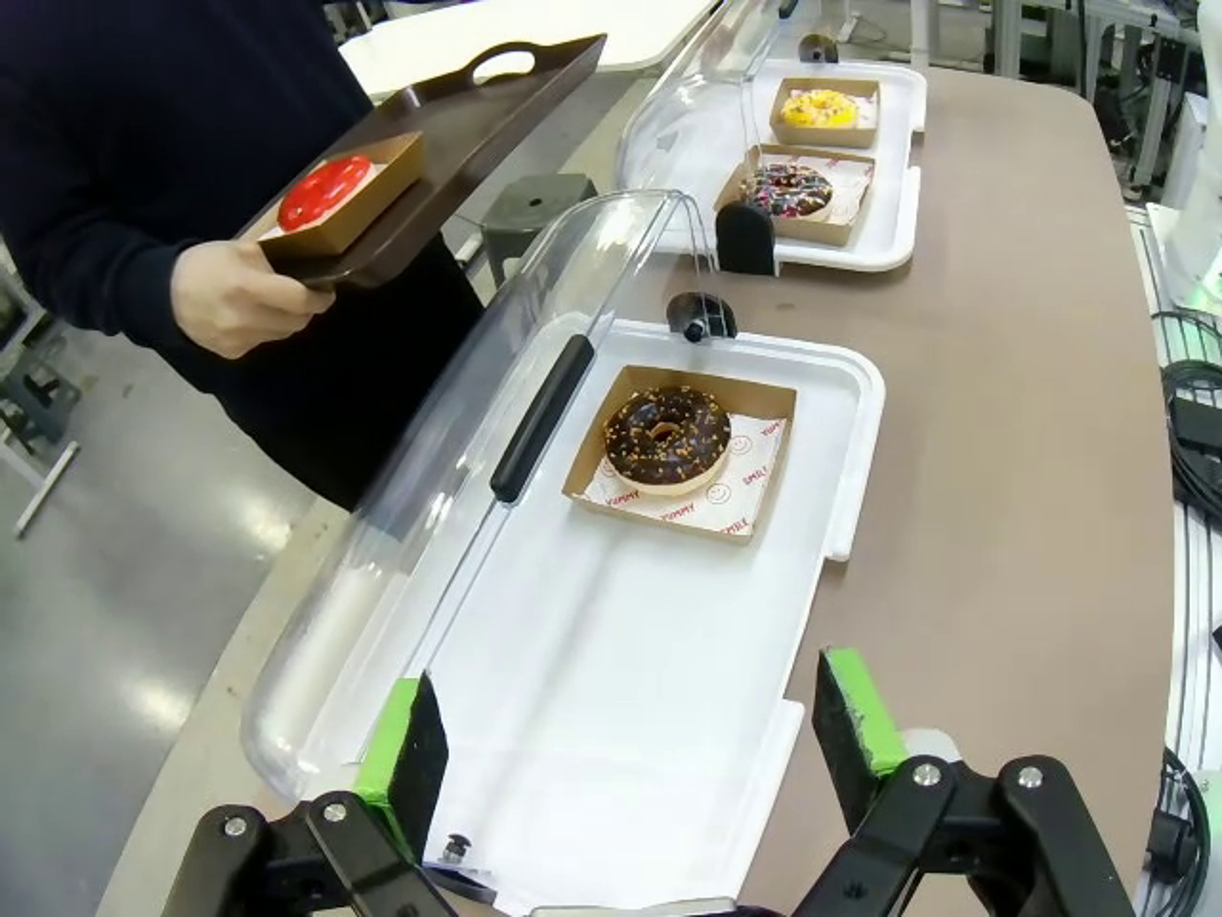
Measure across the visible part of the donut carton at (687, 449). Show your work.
Real span ≈ 14.6 cm
Edge pixels: (591, 428), (781, 470)
Span in pixels = √((781 - 591)² + (470 - 428)²) = 195 px
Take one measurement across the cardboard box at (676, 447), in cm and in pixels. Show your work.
Real span ≈ 14.5 cm
Edge pixels: (591, 428), (779, 470)
Span in pixels = √((779 - 591)² + (470 - 428)²) = 193 px
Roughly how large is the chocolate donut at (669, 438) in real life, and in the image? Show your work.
Real span ≈ 8.9 cm
Edge pixels: (606, 440), (728, 440)
Span in pixels = 728 - 606 = 122 px
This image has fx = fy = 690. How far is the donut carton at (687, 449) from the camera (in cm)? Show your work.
Distance from the camera = focal length × real span / span in pixels = 690 × 14.6 / 195 = 51.7 cm
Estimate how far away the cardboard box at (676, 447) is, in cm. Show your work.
Distance from the camera = focal length × real span / span in pixels = 690 × 14.5 / 193 = 51.8 cm
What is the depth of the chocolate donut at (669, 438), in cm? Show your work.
Distance from the camera = focal length × real span / span in pixels = 690 × 8.9 / 122 = 50.3 cm
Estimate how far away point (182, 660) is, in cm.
164.5
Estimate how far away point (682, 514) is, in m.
0.485
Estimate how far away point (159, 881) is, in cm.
122.6
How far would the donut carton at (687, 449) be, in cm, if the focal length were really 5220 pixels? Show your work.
Distance from the camera = focal length × real span / span in pixels = 5220 × 14.6 / 195 = 390.8 cm
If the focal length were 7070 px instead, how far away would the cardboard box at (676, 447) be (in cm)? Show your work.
Distance from the camera = focal length × real span / span in pixels = 7070 × 14.5 / 193 = 531.2 cm
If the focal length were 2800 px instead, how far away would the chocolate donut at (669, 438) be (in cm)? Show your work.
Distance from the camera = focal length × real span / span in pixels = 2800 × 8.9 / 122 = 204.3 cm
